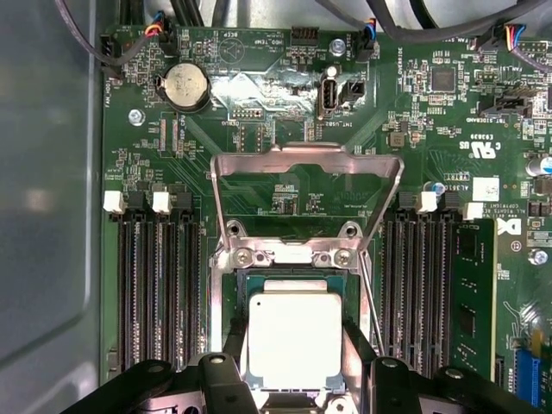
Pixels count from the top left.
### I'm wondering how far the coin cell battery at (183, 86) is from the green motherboard at (260, 113). Measure in meters. Use a full sentence.
The vector from the green motherboard to the coin cell battery has a length of 0.037 metres.

### Would a 0.05 metres slot accommodate the coin cell battery widthwise?
yes

### What depth does the camera see the green motherboard at (meters)? Tell me briefly.
The depth of the green motherboard is 0.162 metres.

### How far does the coin cell battery lie from the point of view of this shot (meters)? Use a full sentence.
Looking through the camera, the coin cell battery is about 0.155 metres away.

